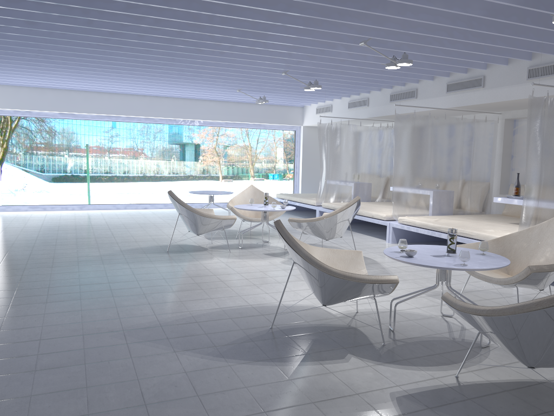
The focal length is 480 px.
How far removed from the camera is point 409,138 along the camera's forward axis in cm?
694

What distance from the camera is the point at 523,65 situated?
19.7ft

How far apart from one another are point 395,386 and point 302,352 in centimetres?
62

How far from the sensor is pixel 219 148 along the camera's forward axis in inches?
504

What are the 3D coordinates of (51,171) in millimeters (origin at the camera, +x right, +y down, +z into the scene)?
(-5292, -845, 11268)

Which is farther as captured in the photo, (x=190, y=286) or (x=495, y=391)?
(x=190, y=286)

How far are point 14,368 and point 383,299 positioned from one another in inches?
109

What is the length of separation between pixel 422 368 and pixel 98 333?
2041 mm

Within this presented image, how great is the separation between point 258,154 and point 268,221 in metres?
7.08

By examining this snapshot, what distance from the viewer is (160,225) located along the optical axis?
8217 mm

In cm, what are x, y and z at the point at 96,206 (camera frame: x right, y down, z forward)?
(-383, -4, 1019)

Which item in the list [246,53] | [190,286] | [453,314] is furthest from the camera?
[246,53]

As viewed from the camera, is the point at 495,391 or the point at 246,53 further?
the point at 246,53

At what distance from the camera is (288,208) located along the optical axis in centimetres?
628

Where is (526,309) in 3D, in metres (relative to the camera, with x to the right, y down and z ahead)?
(1.08, 0.44, 2.08)

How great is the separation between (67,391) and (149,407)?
1.48 ft

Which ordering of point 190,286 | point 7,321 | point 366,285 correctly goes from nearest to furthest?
point 366,285 < point 7,321 < point 190,286

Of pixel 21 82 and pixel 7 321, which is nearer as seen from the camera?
pixel 7 321

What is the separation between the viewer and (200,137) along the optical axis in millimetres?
12568

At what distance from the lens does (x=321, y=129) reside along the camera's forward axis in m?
8.83

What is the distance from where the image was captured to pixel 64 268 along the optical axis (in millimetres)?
4895

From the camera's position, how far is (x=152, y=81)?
8543mm

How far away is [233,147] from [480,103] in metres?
7.45
